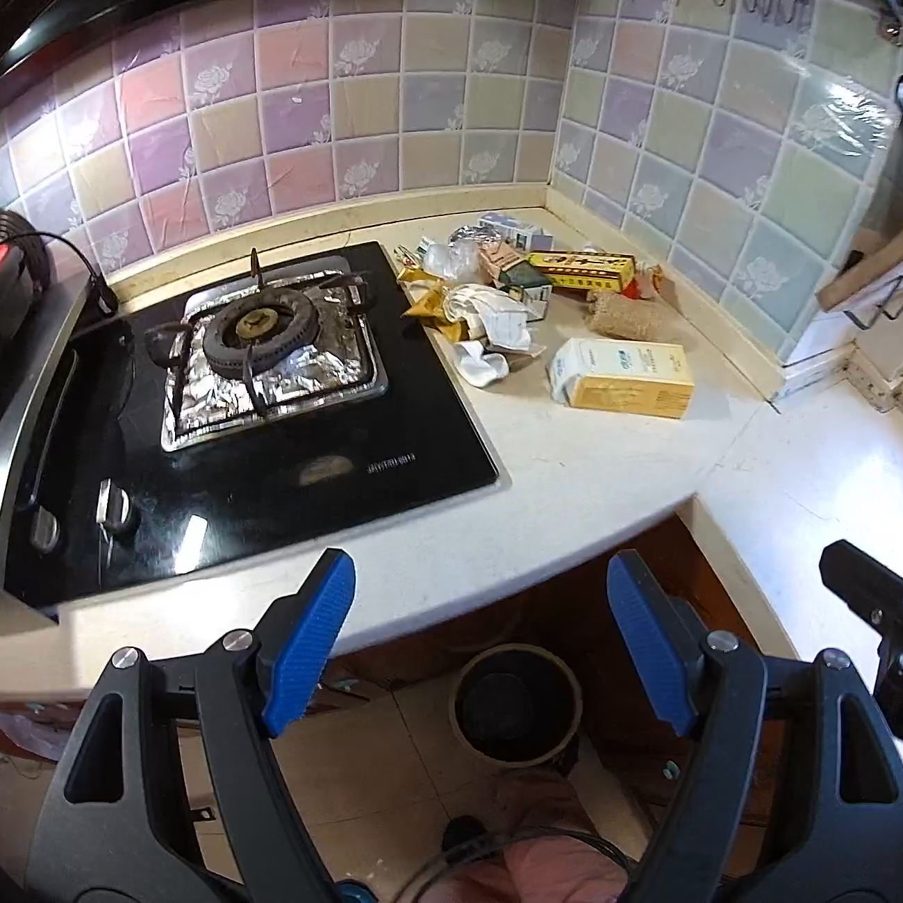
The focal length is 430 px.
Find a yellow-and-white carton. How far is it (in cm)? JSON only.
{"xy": [624, 376], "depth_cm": 38.0}
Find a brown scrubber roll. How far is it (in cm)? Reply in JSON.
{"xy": [624, 316], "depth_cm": 44.1}
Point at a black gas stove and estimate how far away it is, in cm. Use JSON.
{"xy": [252, 417], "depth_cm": 35.1}
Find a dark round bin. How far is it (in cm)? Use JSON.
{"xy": [515, 705], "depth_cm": 85.0}
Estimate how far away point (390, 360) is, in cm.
41.5
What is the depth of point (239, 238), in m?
0.517
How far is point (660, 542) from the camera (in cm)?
42.9
